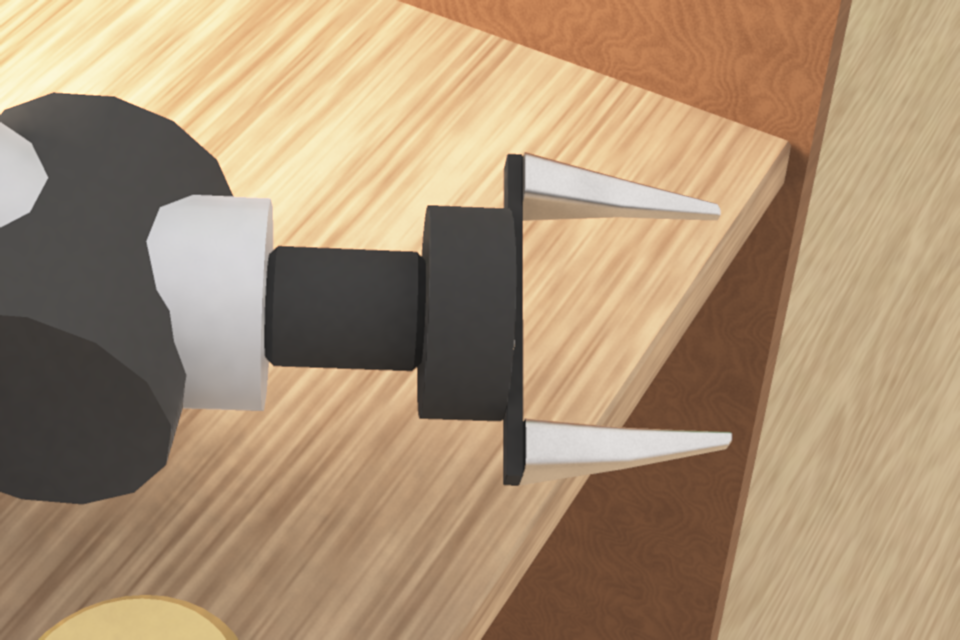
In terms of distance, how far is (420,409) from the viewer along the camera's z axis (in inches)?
23.09

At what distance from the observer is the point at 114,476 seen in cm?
57.1

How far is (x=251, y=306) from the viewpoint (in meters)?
0.554

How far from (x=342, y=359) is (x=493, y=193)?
0.231m

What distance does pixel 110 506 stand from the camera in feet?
2.187

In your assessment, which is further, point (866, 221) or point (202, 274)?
point (866, 221)

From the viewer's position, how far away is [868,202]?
1.766 metres

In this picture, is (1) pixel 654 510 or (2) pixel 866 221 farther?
(2) pixel 866 221

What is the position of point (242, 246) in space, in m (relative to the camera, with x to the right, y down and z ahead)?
(-0.080, -0.025, 0.559)

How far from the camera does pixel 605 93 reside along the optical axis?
84.5 cm

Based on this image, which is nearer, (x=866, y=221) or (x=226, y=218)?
(x=226, y=218)

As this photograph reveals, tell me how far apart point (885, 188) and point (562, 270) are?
3.619ft

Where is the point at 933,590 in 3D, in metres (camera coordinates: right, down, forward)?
(0.392, 0.234, 1.434)

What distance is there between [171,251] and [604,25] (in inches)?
13.64

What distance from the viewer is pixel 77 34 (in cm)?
87.4

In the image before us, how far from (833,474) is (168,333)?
1.067m

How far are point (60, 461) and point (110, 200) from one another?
3.59 inches

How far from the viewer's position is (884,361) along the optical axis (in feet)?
5.291

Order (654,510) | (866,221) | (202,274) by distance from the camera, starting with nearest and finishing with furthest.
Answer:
(202,274) < (654,510) < (866,221)

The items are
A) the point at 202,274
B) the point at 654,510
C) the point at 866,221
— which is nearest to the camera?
the point at 202,274

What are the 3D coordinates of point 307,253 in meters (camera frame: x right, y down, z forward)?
(-0.061, -0.023, 0.583)

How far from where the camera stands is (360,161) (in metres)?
0.808

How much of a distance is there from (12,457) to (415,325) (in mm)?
145
